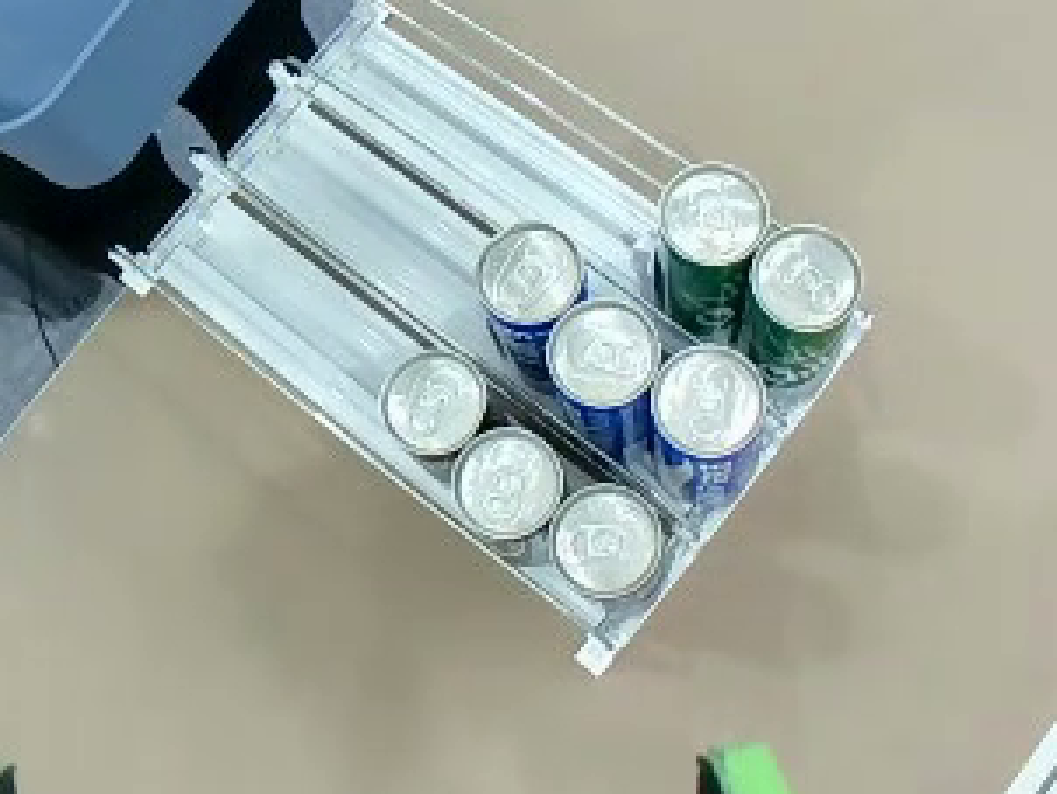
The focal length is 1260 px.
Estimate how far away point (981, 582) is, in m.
0.626
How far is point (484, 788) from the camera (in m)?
0.661
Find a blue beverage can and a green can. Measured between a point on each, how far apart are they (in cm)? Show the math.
Blue beverage can: at (603, 344), depth ~ 56.2 cm
Green can: at (712, 204), depth ~ 56.8 cm
Gap across the image ~ 8.5 cm
Depth gap = 56.8 - 56.2 = 0.6 cm
Distance = sqrt(gap across the image**2 + depth gap**2) = sqrt(8.5**2 + 0.6**2) = 8.5 cm
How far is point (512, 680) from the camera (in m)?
0.673
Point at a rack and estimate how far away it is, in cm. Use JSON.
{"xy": [323, 253], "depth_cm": 75.8}
